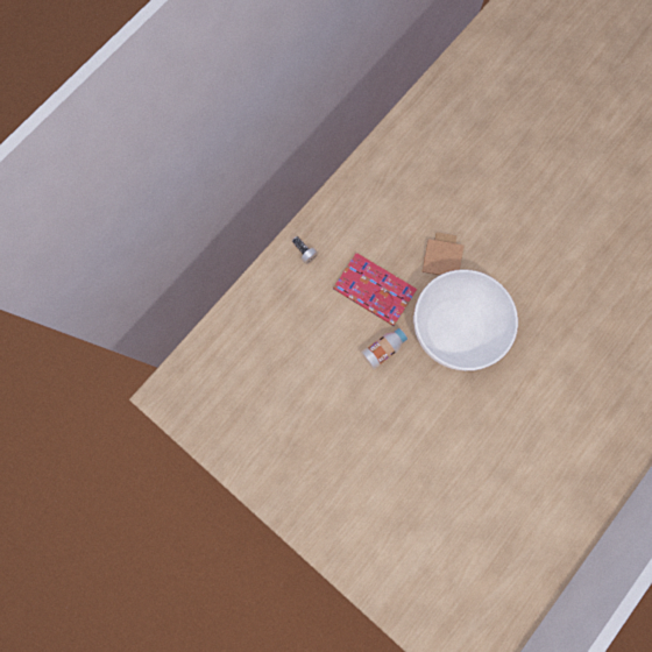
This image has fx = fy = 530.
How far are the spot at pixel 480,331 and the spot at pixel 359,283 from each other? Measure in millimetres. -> 274mm.
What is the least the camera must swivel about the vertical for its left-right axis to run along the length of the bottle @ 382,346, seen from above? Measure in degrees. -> 37°.
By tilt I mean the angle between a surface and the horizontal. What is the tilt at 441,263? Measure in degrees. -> 10°.
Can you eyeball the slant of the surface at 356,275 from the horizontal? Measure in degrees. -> 1°.
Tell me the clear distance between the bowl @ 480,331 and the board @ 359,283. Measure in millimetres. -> 34mm.
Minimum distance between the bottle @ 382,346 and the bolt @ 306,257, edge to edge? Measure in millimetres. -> 223mm.
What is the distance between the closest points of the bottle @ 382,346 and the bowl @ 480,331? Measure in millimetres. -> 22mm.
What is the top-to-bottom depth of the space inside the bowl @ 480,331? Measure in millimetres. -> 85mm.
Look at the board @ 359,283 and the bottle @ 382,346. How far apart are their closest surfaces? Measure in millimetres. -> 13mm.
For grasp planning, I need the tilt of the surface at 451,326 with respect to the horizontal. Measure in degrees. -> 0°.
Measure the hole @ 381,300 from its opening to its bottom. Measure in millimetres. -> 7mm.
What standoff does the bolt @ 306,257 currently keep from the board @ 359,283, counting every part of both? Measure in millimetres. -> 66mm.
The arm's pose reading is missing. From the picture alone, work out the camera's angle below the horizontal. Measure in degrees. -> 78°.
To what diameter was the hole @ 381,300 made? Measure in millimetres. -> 47mm.
